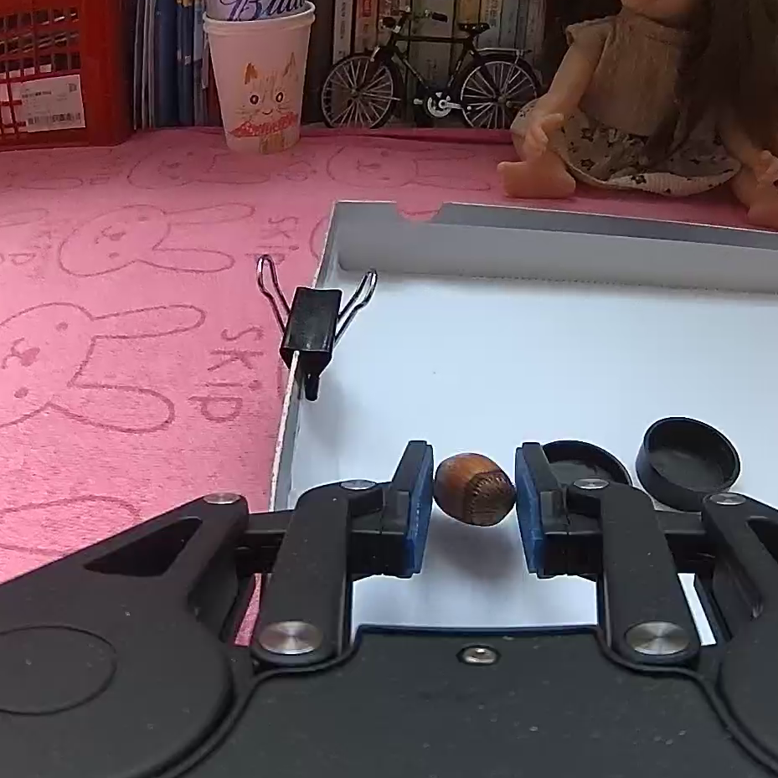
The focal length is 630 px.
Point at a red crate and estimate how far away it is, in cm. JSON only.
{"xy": [10, 59], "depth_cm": 36.2}
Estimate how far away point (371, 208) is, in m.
0.266
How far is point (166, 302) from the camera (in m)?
0.247
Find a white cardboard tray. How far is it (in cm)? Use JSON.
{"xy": [507, 327], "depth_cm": 25.6}
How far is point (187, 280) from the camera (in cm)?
26.3
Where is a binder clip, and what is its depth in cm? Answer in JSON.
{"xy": [312, 320], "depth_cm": 18.6}
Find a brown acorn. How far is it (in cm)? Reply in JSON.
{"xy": [471, 490], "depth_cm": 14.2}
